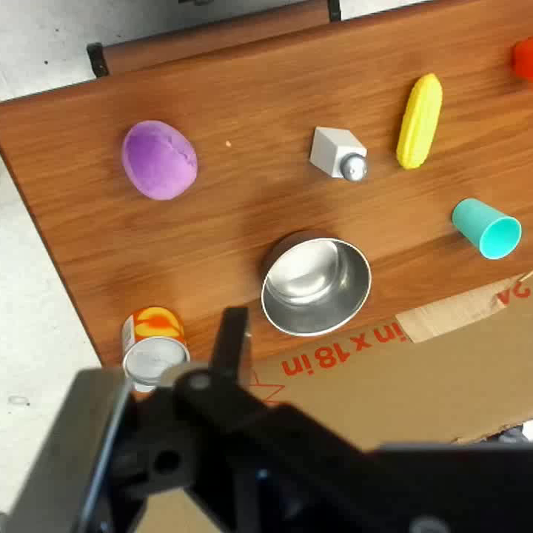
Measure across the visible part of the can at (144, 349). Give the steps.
True size ≈ 6.5 cm
Edge pixels: (123, 361), (183, 330)
Size in the image = sqrt((183 - 123)^2 + (361 - 330)^2) = 68 px
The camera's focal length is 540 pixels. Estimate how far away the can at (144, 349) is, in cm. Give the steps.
Distance from the camera = focal length * true size / size in the image = 540 * 6.5 / 68 = 51.6 cm
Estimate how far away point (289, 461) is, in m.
0.08
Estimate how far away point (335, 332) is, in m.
0.67
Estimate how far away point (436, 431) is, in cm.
57.7
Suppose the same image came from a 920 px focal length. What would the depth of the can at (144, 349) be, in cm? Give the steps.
Distance from the camera = focal length * true size / size in the image = 920 * 6.5 / 68 = 87.9 cm
